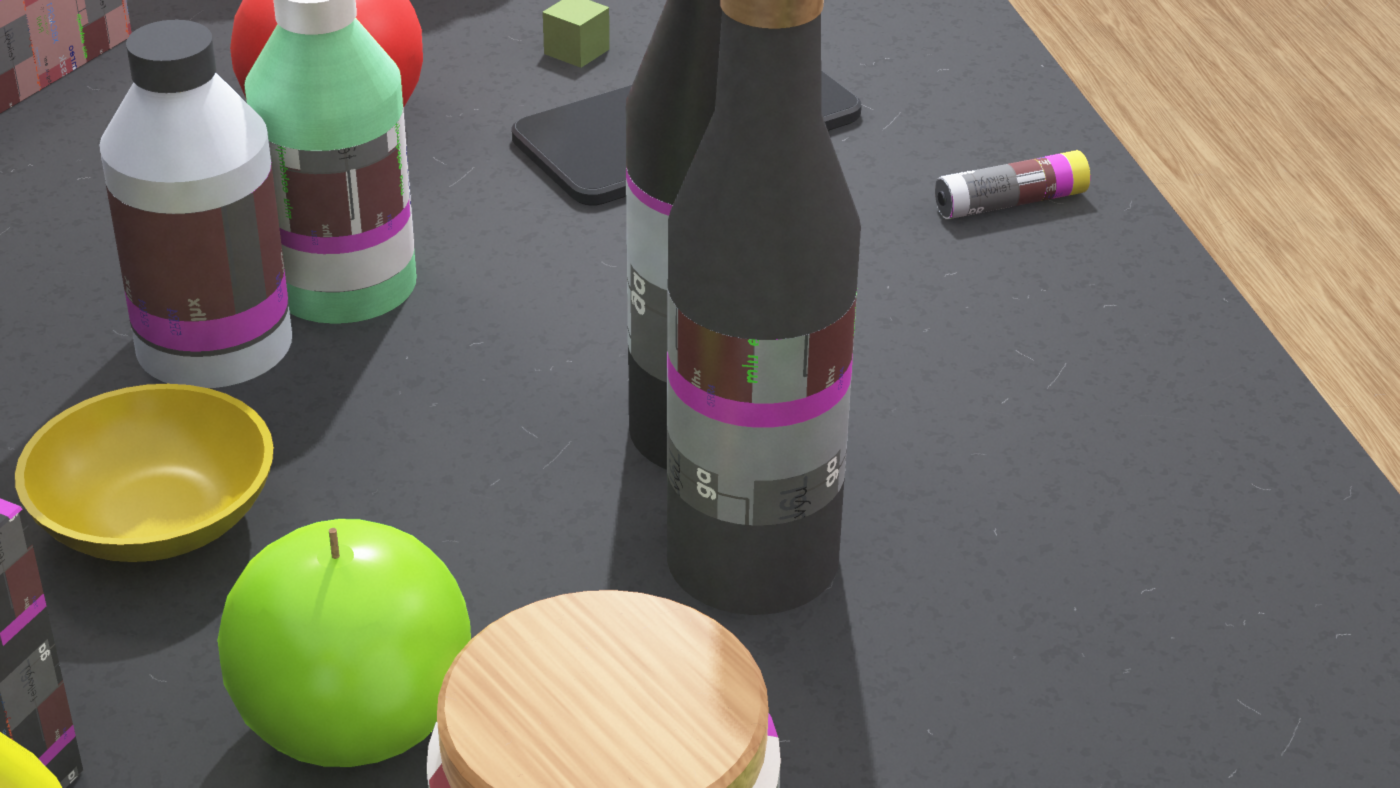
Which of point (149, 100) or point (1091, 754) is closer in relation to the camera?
point (1091, 754)

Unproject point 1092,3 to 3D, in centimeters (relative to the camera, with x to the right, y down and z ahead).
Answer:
(46.3, -46.1, 265.8)

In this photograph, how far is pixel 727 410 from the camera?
2.326 ft

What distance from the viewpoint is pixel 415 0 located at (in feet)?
3.62

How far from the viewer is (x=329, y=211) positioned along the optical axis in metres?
0.86

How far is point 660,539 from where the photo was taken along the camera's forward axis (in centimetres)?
79.0

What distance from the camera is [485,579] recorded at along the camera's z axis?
30.41 inches

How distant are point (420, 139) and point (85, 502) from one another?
0.893 ft

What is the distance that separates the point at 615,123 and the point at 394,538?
1.164 ft

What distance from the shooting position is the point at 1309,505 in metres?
0.81

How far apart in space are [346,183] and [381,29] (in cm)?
12.9

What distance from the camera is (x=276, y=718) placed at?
66.7 cm

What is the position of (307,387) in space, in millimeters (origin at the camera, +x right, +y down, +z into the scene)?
(-149, -2, 857)

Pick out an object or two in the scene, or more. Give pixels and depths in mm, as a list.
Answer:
- bottle [760, 326]: 687 mm
- block [576, 31]: 1043 mm

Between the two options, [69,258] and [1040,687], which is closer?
[1040,687]

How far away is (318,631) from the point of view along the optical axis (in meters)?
0.66

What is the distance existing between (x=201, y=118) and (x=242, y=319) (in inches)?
3.24

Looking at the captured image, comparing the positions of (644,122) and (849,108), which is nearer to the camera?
(644,122)
